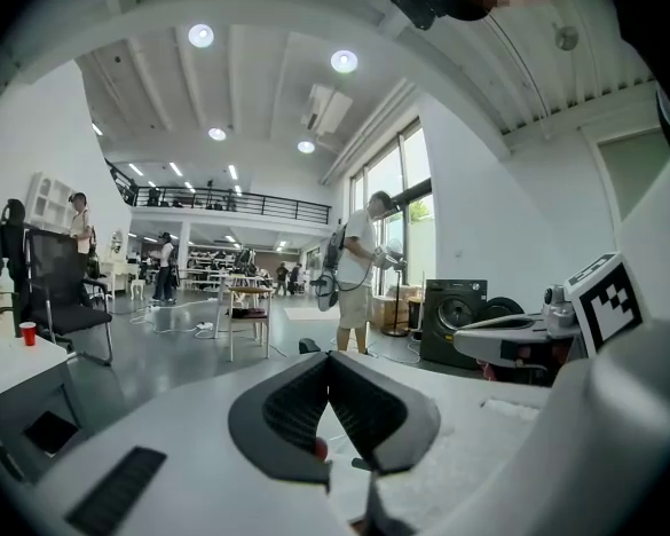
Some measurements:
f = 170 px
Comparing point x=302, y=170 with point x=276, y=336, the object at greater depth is point x=302, y=170.
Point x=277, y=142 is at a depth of 5.13 metres.
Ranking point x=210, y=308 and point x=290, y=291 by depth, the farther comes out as point x=290, y=291.
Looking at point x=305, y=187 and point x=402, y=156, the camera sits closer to point x=402, y=156.
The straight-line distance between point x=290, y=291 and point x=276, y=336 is 4.16 metres.
